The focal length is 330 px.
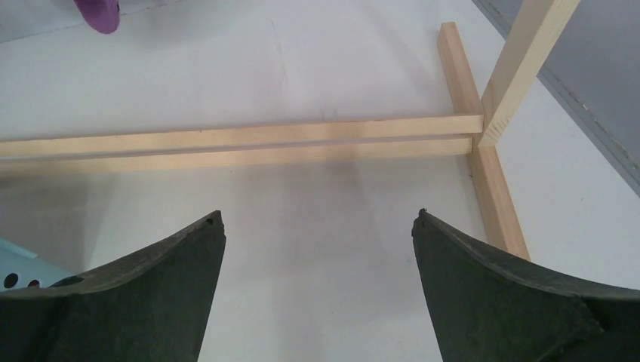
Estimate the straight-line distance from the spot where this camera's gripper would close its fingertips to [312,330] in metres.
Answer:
0.095

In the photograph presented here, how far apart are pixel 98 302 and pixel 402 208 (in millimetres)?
204

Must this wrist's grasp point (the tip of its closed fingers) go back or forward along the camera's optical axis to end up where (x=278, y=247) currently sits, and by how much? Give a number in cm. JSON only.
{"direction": "forward", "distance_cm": 8.5}

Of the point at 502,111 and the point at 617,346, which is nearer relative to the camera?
the point at 617,346

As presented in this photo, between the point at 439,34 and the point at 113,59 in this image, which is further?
the point at 113,59

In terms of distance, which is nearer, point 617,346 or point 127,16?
point 617,346

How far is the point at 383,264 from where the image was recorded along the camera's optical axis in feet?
0.724

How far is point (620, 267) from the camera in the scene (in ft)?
0.673

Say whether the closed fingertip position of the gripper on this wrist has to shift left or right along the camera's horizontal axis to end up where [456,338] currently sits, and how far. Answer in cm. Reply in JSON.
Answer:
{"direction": "right", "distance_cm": 4.4}

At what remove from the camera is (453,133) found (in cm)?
24.6

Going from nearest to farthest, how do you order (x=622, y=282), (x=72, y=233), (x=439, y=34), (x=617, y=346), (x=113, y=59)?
(x=617, y=346), (x=622, y=282), (x=72, y=233), (x=439, y=34), (x=113, y=59)

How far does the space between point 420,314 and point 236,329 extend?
0.118 meters

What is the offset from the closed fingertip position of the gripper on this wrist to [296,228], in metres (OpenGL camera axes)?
(-0.018, -0.018, -0.091)

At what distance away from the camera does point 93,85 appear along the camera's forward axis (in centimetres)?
35.5

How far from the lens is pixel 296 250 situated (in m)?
0.232

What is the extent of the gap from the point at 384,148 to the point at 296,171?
7.2 centimetres

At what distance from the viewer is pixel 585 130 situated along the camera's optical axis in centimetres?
26.6

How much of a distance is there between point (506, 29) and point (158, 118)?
14.49 inches

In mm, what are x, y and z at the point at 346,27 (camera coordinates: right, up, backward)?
(26, 171, -362)

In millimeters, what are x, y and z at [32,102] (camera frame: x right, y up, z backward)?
(-317, 85, -351)

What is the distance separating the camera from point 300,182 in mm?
260

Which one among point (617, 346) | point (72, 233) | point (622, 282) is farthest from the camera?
point (72, 233)

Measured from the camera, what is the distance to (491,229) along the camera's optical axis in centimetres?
21.7

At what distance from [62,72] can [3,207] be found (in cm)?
18.0

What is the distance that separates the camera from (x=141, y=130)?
1.022 feet

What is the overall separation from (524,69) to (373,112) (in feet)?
0.436

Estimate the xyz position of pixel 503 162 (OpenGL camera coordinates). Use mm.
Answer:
(140, 15, -252)
